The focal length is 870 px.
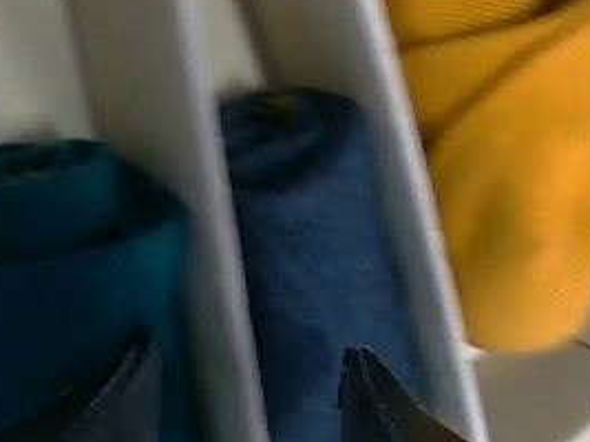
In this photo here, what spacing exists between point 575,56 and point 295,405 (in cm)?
9.2

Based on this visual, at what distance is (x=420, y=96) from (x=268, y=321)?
0.057 m

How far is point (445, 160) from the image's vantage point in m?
0.183

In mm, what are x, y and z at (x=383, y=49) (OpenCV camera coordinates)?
(16, -32, 163)

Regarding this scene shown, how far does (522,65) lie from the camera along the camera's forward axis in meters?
0.178

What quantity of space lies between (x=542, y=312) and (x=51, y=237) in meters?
0.116

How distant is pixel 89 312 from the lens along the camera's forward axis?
13.4 cm

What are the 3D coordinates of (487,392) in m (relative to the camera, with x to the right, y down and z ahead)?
(0.053, 0.047, 0.238)

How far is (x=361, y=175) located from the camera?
0.169 metres

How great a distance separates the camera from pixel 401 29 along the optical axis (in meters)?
0.179

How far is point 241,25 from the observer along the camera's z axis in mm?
183

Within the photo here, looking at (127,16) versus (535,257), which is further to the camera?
(535,257)

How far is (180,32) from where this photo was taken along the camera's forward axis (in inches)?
5.37

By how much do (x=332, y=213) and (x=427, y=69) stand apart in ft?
0.124

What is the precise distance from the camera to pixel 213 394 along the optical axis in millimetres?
154

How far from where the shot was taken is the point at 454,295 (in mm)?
197

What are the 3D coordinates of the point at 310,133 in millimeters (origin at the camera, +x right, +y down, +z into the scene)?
(3, -17, 169)

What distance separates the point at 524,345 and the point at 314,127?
7.7 centimetres

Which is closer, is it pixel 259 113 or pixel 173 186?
pixel 173 186

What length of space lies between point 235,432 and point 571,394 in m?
0.117
